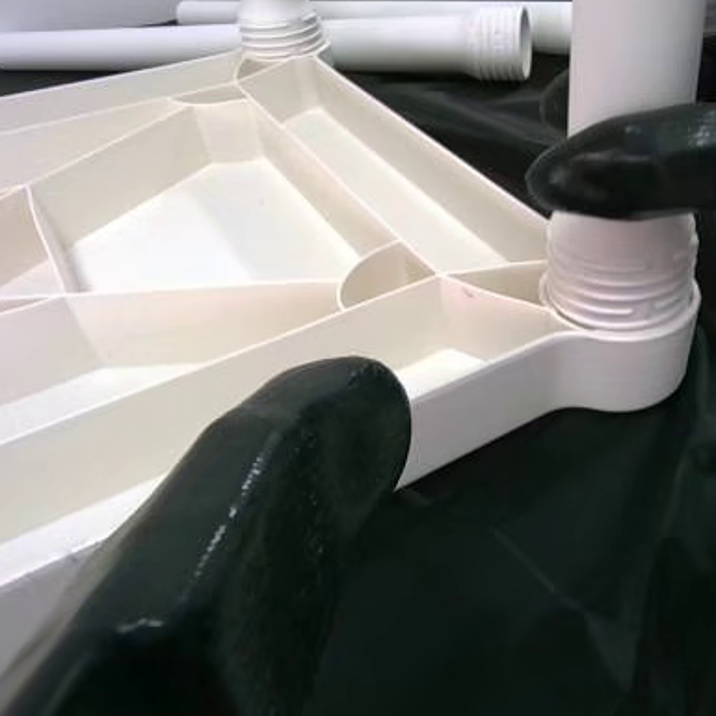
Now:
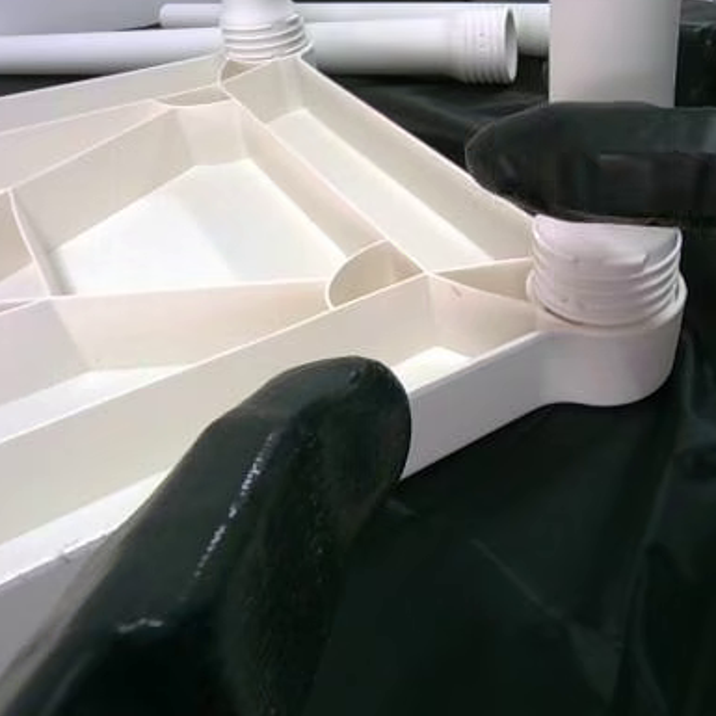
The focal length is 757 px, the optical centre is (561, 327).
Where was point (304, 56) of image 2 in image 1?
[320, 55]
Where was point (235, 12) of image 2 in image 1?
[252, 10]
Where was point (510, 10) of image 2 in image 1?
[525, 8]
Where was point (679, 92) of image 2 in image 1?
[699, 90]
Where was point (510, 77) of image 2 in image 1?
[524, 74]
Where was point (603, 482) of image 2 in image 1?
[618, 476]
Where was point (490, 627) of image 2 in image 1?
[506, 618]
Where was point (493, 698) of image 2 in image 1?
[510, 687]
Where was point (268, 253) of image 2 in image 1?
[284, 248]
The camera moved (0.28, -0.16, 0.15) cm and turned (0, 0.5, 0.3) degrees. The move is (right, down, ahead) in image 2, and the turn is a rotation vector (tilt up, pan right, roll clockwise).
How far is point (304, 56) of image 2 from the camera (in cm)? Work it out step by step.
In image 1: (320, 55)
Lens distortion: small
With the camera's turn undone = (320, 55) rotated by (0, -0.5, -0.3) degrees = (311, 56)
Parallax in x = 311 - 304 = 7 px, too small to triangulate
Depth ≈ 40.6 cm
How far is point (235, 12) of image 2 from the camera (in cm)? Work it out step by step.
In image 1: (252, 10)
Lens distortion: small
With the camera's turn undone = (252, 10) rotated by (0, -0.5, -0.3) degrees = (243, 10)
Parallax in x = 243 - 235 = 8 px, too small to triangulate
Depth ≈ 39.2 cm
